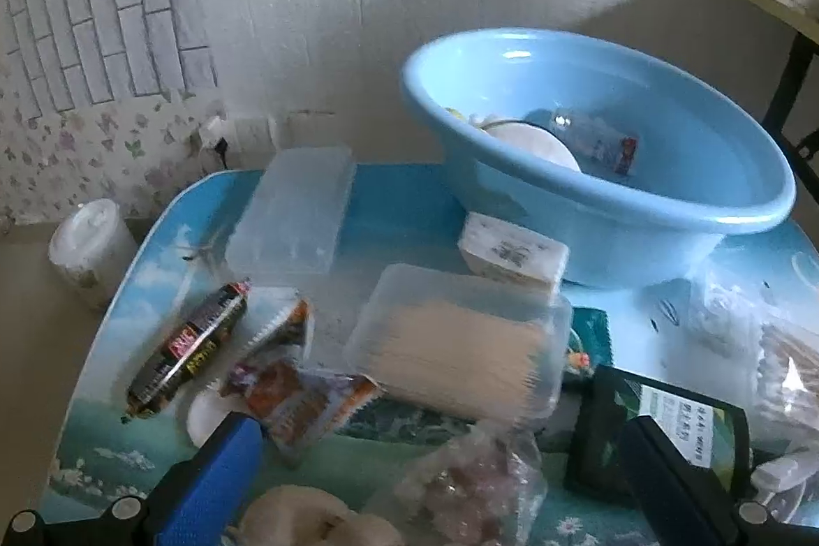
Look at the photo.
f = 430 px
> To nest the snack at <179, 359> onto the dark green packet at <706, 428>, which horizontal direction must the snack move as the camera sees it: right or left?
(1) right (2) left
(1)
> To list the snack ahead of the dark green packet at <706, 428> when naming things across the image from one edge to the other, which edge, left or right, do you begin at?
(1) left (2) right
(1)
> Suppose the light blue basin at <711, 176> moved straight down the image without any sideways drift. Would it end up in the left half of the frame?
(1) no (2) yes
(1)
